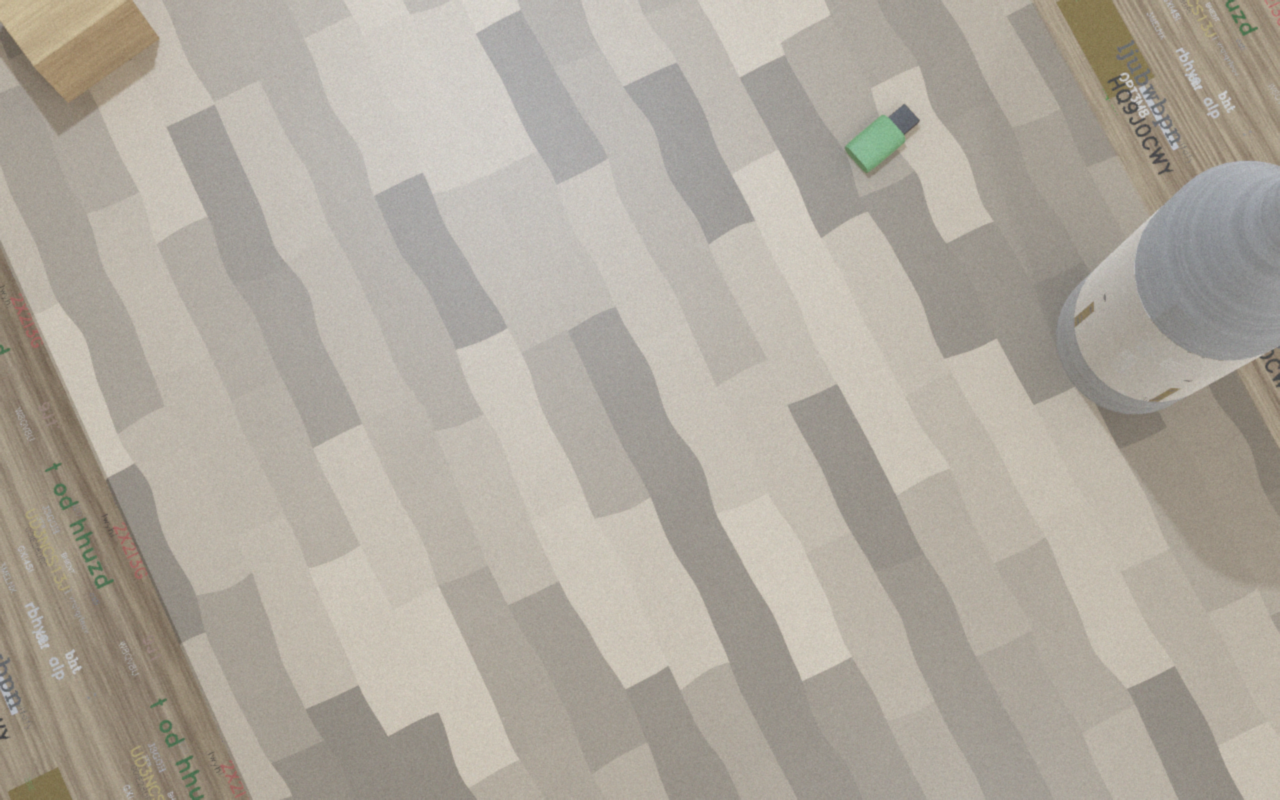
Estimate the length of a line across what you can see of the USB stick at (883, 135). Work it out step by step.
Actual size ≈ 3.9 cm
Opposite edges: (854, 160), (912, 112)
Apparent size = √((912 - 854)² + (160 - 112)²) = 75 px
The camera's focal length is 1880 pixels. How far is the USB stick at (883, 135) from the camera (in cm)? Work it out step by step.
Distance from the camera = focal length × actual size / apparent size = 1880 × 3.9 / 75 = 97.8 cm
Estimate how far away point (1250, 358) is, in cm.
78.8
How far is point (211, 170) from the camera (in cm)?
95.4
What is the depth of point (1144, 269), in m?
0.778
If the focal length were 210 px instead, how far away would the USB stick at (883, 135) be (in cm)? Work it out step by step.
Distance from the camera = focal length × actual size / apparent size = 210 × 3.9 / 75 = 10.9 cm
